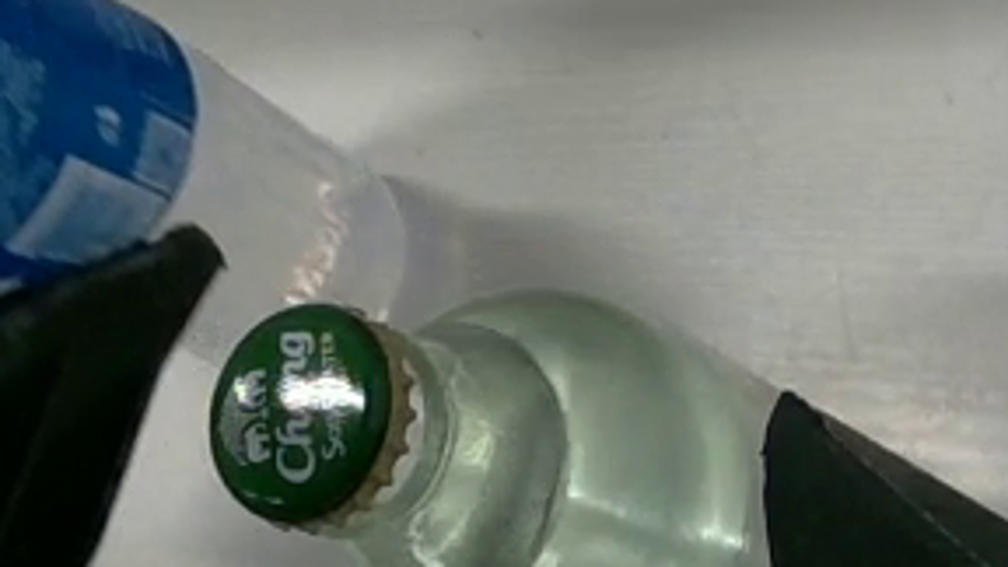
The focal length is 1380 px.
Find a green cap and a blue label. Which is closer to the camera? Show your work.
Green cap: pixel (306, 411), depth ≈ 16.1 cm
Blue label: pixel (50, 152), depth ≈ 24.6 cm
Depths: 16.1 < 24.6
Closer: green cap
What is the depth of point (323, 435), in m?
0.160
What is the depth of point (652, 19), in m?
0.353
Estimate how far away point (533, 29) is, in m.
0.372
